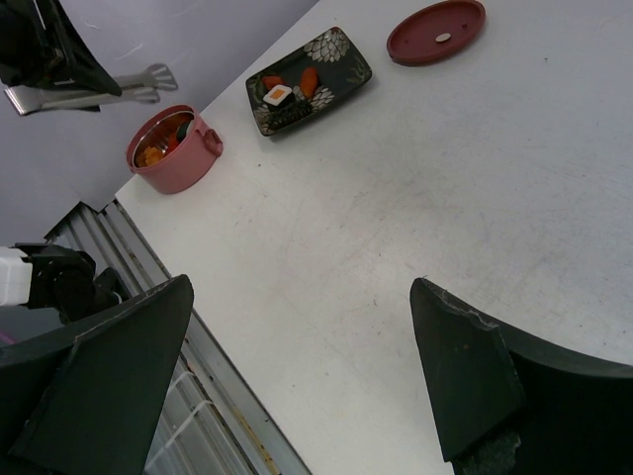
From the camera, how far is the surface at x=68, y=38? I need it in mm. 411 mm
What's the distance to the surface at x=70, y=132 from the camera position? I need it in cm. 68.2 cm
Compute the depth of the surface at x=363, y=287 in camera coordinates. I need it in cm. 42.2 cm
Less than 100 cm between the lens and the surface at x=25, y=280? Yes
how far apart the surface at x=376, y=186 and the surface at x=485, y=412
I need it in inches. 16.4 in
